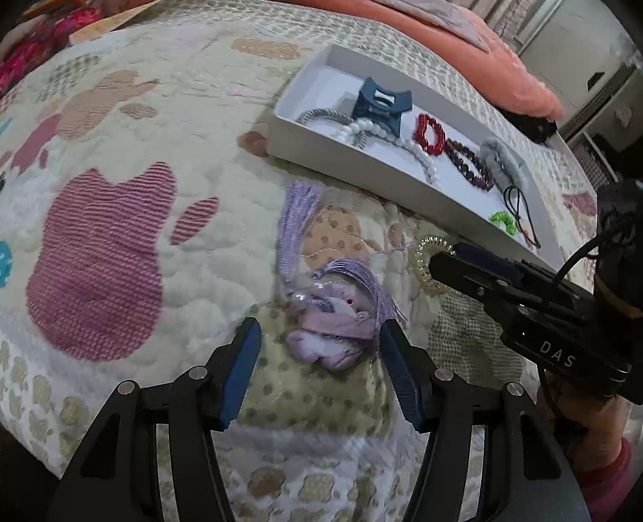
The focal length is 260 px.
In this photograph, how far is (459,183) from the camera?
22.5 centimetres

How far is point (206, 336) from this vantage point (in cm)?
11.1

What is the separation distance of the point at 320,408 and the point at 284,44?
1.404 ft

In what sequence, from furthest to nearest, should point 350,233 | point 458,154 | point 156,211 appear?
point 458,154
point 350,233
point 156,211

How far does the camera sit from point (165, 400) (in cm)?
6.3

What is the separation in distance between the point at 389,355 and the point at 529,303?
0.08 metres

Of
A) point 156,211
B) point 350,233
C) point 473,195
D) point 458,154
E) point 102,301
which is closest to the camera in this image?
point 102,301

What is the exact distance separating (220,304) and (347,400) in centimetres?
7.9

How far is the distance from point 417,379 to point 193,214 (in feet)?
0.45

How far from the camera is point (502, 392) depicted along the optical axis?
6.2cm

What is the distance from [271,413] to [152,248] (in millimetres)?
104

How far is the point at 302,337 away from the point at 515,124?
838 mm

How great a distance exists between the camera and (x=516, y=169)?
23.3 centimetres

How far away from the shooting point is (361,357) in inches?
4.87

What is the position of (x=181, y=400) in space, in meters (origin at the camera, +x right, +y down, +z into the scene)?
(-0.042, 0.042, 0.061)

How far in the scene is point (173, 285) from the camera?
0.379ft

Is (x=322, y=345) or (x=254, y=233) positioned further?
(x=254, y=233)

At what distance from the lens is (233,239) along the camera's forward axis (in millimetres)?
134

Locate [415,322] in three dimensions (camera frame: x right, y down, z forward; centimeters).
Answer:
(5.7, 3.7, 14.6)

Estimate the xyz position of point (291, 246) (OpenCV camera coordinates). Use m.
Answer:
(-0.017, -0.008, 0.143)

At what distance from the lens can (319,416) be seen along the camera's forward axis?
109mm

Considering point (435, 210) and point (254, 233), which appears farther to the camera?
point (435, 210)

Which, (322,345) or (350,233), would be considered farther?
(350,233)
